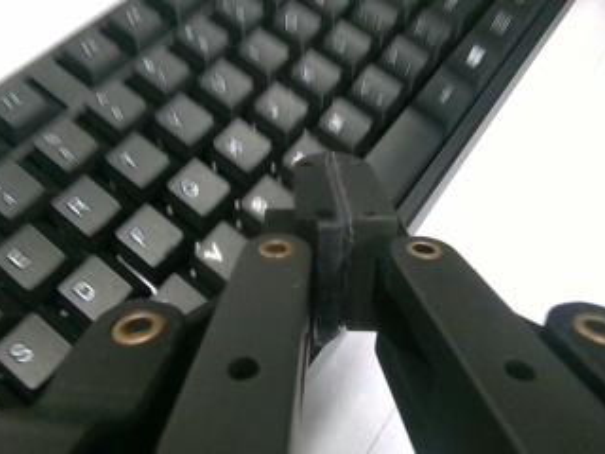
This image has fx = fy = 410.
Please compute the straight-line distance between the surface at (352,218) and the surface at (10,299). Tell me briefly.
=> About 8.7 cm apart.
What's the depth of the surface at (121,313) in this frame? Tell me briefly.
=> Roughly 6.6 cm from the viewpoint.
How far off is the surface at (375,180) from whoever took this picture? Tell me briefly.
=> About 9.8 cm.
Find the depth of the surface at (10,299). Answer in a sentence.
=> The camera is 10.1 cm from the surface at (10,299).
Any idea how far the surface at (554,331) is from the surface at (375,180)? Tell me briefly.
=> Roughly 5.0 cm.
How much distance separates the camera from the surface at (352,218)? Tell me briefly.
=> Close to 8.5 cm.
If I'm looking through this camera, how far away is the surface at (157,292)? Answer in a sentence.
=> It's 10.4 cm away.
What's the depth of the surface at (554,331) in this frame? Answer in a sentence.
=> That's 6.3 cm.
